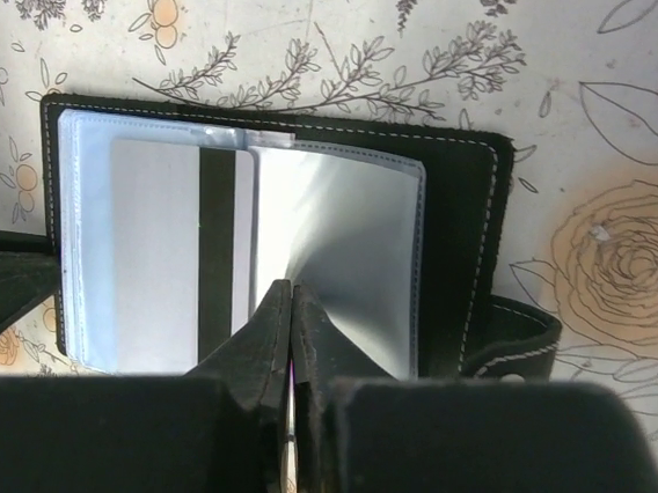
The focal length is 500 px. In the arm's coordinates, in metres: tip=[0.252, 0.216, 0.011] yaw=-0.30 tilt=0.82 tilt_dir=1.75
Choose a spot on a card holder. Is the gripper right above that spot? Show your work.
Card holder: pixel (487, 336)
Where the gripper would land: (304, 287)
Error right in the image ≈ 0.054 m
Error up in the image ≈ -0.006 m
Image right, in the arm's axes = (cos(yaw), sin(yaw)) = (cos(-0.30), sin(-0.30)) = (0.955, -0.296)
Image up, in the arm's axes = (-sin(yaw), cos(yaw)) = (0.296, 0.955)
Move = error right · image right + error up · image up = 0.054 · (0.955, -0.296) + (-0.006) · (0.296, 0.955) = (0.050, -0.022) m
New position = tip + move = (0.252, 0.216) + (0.050, -0.022) = (0.302, 0.194) m
Length of the move = √(0.050² + (-0.022)²) = 0.055 m
Lined up (within 0.02 m)? 0.055 ≥ 0.02, so no
